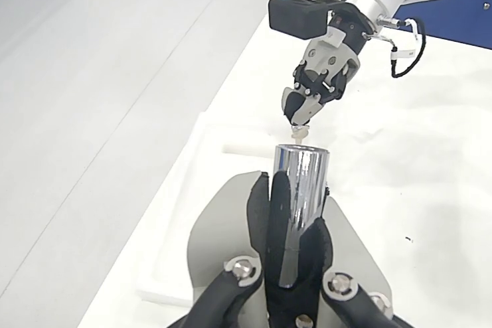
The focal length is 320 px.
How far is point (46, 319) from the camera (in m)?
0.979
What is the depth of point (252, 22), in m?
1.757
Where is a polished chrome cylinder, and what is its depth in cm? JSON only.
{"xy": [301, 167], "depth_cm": 11.7}
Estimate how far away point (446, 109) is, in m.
0.601
